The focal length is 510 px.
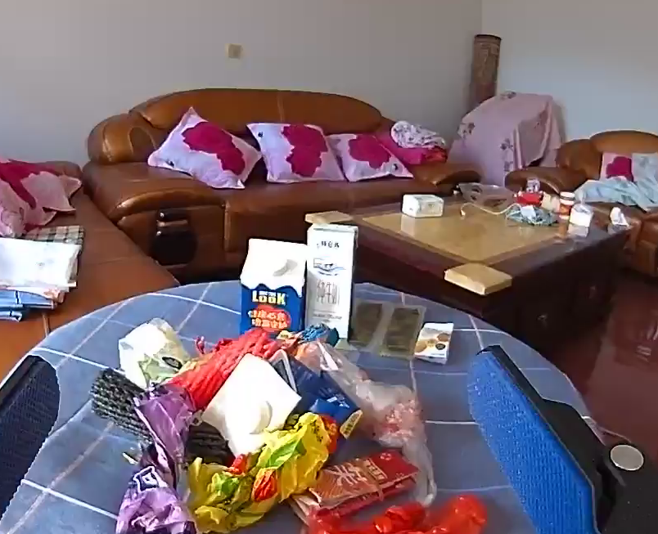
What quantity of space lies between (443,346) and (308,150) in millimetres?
2314

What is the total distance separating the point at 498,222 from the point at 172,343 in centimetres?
170.2

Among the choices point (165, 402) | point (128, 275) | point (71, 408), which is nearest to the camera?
point (165, 402)

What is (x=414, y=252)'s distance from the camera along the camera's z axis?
1.51 meters

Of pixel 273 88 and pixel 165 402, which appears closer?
pixel 165 402

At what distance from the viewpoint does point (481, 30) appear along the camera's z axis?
14.537 ft

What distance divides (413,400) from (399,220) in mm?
1458

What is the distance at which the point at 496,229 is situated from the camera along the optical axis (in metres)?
1.82

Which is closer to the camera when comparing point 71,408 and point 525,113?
point 71,408

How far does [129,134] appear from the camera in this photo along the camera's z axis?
7.888 ft

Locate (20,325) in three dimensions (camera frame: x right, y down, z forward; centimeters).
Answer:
(-65.8, 14.3, 94.2)

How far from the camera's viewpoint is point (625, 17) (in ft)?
10.63

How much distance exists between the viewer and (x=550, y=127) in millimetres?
3839

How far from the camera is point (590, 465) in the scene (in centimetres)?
7.5

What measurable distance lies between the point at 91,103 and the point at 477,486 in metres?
2.80

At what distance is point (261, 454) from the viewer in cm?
32.3

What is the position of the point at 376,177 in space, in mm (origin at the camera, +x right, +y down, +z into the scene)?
(276, -514, 2887)

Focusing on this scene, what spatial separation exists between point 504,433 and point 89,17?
297.2 centimetres

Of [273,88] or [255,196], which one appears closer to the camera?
[255,196]

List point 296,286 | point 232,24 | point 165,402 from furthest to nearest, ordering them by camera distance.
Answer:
1. point 232,24
2. point 296,286
3. point 165,402

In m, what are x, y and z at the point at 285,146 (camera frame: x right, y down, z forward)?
(-0.233, -0.654, 2.696)

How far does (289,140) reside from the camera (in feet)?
8.95

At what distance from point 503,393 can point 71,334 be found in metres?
0.54
